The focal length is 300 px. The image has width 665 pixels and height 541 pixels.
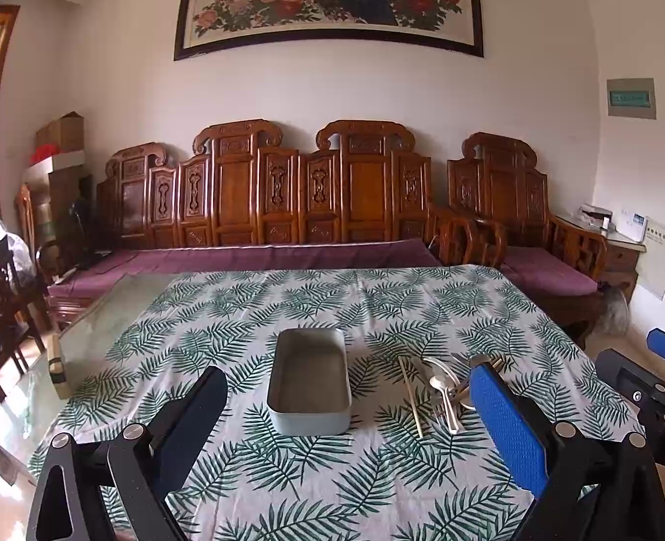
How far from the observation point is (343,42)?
130.0 cm

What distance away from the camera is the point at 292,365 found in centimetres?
53.7

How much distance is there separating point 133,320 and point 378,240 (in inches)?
47.85

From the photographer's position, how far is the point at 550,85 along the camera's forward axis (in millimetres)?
1294

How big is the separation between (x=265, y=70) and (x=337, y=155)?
656 mm

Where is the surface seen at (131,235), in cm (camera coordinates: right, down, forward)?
(-124.9, -22.7, 155.3)

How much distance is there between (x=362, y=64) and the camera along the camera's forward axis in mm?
1349

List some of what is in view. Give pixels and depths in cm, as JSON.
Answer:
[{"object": "tray", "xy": [310, 383], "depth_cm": 49.5}, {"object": "bench", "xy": [251, 256], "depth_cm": 138.6}]

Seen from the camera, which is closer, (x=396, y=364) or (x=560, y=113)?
(x=396, y=364)

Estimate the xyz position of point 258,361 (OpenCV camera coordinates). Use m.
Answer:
(-0.143, 0.173, 0.546)

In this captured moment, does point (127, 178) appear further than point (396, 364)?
Yes

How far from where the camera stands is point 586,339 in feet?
3.899

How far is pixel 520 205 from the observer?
1.499 meters

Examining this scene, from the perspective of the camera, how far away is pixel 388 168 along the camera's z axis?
4.892 ft

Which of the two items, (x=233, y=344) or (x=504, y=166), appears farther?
(x=504, y=166)

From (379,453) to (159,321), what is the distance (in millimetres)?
606

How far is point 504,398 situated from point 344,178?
1518mm

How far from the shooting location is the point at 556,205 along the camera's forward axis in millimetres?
1558
